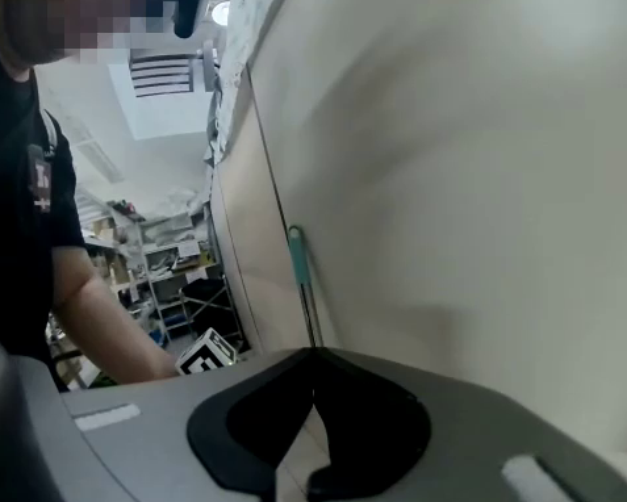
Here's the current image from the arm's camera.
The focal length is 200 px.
If I'm looking through this camera, how far away is point x=296, y=133, in inches?
10.3 inches.
Is point x=189, y=166 more in the foreground than point x=146, y=158?
No.
What's the z-distance of point x=167, y=95 from the camera, in inches?
65.0 inches.
Please estimate how far point x=296, y=133 lies from point x=167, y=95. Give it in inches.
107.5 inches.
Who's farther from the camera here, point x=339, y=192 or point x=434, y=192?
Point x=339, y=192.
Estimate how far from the lens point x=363, y=142 is. Give it in inches.
6.8 inches.
Distance from point x=363, y=142 to point x=189, y=166, in inches?
114.5 inches.
